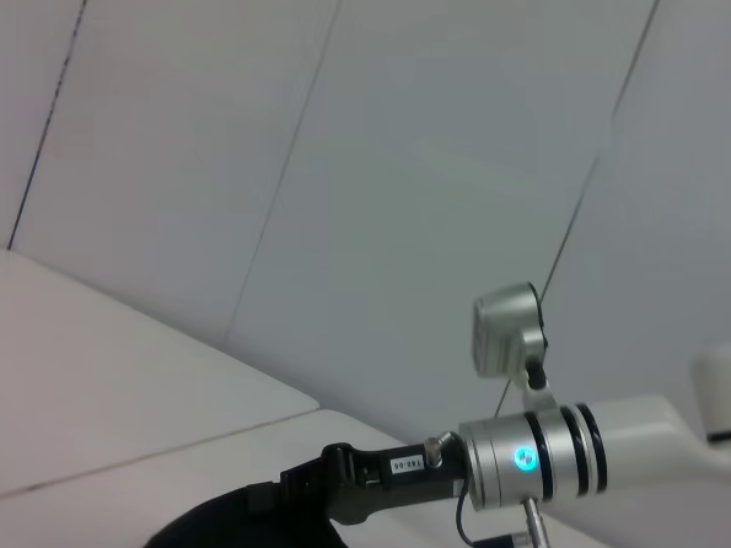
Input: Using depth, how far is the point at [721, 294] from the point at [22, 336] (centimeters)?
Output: Looks like 72.4 centimeters.
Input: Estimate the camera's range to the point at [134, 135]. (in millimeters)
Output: The depth is 1037 millimeters.
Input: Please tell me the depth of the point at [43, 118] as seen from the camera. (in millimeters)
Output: 1062 millimeters, roughly.
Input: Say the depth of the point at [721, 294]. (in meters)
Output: Looks like 0.785 meters.
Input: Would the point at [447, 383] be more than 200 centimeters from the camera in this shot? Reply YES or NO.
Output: NO
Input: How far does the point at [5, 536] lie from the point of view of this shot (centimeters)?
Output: Roughly 44.3 centimeters from the viewpoint.
